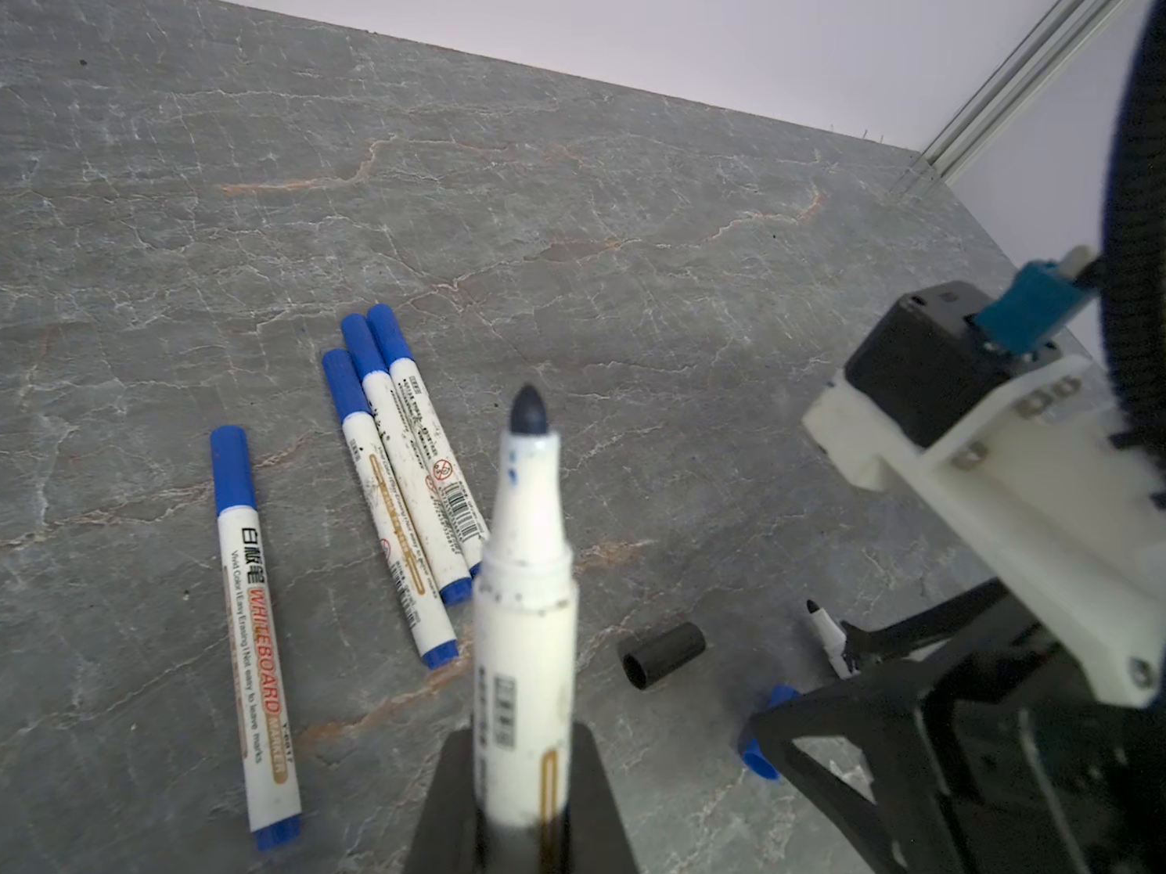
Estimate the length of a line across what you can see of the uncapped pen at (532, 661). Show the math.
Actual size: about 1.2 cm
Edge pixels: (474, 661), (575, 662)
Size in the image = sqrt((575 - 474)^2 + (662 - 661)^2) = 101 px
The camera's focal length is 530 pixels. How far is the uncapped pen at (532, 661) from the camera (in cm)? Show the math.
Depth = focal length * actual size / size in the image = 530 * 1.2 / 101 = 6.3 cm
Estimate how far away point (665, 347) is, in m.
0.319
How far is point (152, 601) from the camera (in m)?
0.184
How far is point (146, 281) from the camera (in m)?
0.245
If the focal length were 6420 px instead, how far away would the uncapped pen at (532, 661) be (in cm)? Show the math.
Depth = focal length * actual size / size in the image = 6420 * 1.2 / 101 = 76.3 cm
